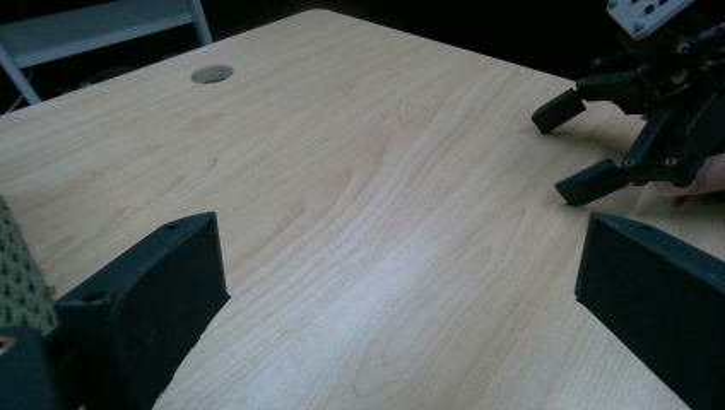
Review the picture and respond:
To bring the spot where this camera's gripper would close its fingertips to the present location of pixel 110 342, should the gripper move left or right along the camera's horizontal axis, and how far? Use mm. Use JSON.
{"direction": "left", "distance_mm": 49}

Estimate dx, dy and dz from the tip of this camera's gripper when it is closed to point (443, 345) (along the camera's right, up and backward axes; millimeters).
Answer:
(34, -69, -87)

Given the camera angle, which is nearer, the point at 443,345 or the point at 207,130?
the point at 443,345

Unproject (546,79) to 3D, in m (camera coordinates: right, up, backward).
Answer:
(0.210, 0.144, -0.422)

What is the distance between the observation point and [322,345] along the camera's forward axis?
20.1 cm

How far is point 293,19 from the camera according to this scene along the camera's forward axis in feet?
1.90

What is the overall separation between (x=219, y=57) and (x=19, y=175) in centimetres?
25.9

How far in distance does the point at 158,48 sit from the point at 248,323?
7.445 feet

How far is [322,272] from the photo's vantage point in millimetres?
236

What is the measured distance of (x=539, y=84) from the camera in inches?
16.26

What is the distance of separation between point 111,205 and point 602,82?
39.5 cm

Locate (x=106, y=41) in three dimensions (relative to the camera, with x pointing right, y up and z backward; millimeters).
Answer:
(-1102, 706, -1584)

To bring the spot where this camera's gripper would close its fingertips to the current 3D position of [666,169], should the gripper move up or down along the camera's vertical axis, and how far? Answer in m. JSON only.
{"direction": "up", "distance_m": 0.029}

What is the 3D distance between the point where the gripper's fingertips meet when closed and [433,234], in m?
0.15

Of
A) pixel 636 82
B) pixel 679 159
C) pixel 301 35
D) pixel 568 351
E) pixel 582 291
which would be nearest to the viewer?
pixel 582 291

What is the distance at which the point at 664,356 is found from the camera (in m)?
0.07

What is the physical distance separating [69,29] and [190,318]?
1.95 meters

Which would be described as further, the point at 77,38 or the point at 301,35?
the point at 77,38

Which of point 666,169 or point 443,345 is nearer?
point 443,345

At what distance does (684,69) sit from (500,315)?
0.627 feet

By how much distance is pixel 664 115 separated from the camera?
0.23 metres

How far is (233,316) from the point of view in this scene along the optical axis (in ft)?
0.70

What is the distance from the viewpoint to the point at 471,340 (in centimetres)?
20.2

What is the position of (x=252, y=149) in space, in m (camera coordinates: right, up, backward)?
(-0.099, 0.050, -0.333)

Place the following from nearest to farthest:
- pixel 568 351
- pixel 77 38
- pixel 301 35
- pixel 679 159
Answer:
pixel 568 351
pixel 679 159
pixel 301 35
pixel 77 38

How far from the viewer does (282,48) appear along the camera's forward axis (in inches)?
19.59

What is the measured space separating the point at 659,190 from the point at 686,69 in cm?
9.6
